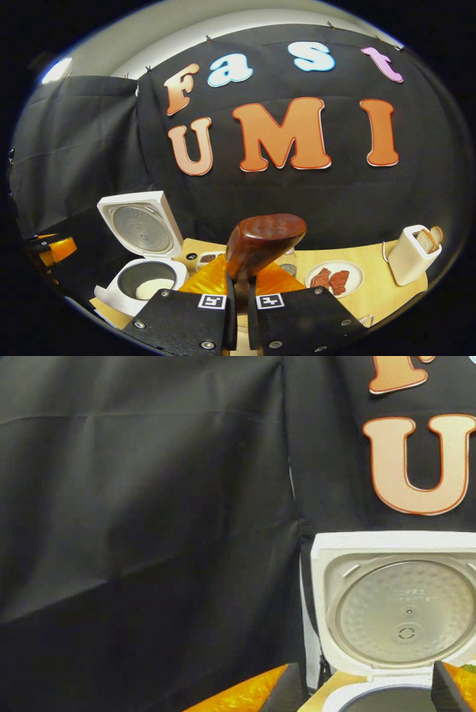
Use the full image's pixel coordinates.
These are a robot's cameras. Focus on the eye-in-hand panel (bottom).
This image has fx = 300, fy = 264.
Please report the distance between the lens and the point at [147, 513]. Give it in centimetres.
Around 68.5 centimetres.
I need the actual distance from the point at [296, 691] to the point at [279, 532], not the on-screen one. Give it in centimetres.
89.9 centimetres or so.
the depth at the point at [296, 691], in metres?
0.131 metres from the camera.
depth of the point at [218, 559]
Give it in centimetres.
Close to 84.2 centimetres.
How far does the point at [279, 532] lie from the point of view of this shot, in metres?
That's 1.016 metres.
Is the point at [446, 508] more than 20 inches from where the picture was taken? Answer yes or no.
Yes.
